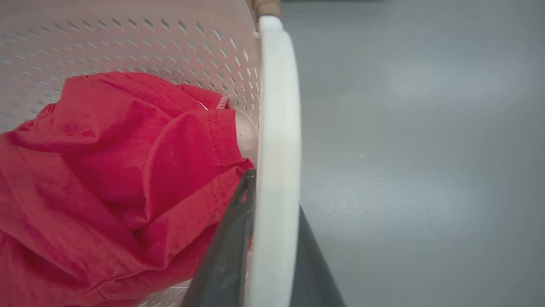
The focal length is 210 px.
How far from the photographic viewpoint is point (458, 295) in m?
0.17

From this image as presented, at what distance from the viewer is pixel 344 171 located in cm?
20.6

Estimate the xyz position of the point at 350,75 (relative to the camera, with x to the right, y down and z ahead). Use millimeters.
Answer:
(81, -81, 228)

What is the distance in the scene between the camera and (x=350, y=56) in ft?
0.77

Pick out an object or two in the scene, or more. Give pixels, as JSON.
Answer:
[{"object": "crumpled red fabric garment", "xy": [102, 170]}, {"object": "laundry basket", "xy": [124, 35]}]

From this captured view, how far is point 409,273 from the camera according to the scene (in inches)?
7.07

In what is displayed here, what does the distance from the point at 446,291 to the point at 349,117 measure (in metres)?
0.18

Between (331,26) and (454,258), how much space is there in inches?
10.23

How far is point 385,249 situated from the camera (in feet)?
0.61

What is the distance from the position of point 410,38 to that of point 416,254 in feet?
0.71

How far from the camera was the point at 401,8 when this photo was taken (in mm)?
241

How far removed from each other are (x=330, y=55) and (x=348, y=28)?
39 millimetres

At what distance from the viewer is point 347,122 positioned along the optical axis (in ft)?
0.71

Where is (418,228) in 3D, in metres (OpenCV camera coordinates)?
(0.132, 0.068, 0.187)

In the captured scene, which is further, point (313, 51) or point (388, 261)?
point (313, 51)

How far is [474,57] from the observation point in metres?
0.22

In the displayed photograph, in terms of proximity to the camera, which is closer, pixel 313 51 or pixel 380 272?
pixel 380 272
